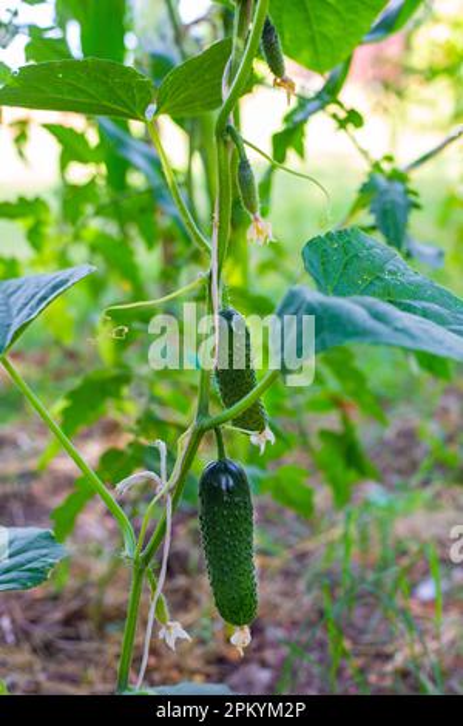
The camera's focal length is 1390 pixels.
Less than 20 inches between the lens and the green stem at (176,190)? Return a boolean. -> False
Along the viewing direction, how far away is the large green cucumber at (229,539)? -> Measured from the camera, the large green cucumber at (229,539) is 33.2 inches away.
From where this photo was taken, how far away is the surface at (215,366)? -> The surface at (215,366) sits 33.7 inches from the camera.
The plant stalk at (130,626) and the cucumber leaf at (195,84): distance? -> The cucumber leaf at (195,84) lies at a distance from the plant stalk at (130,626) of about 13.7 inches.
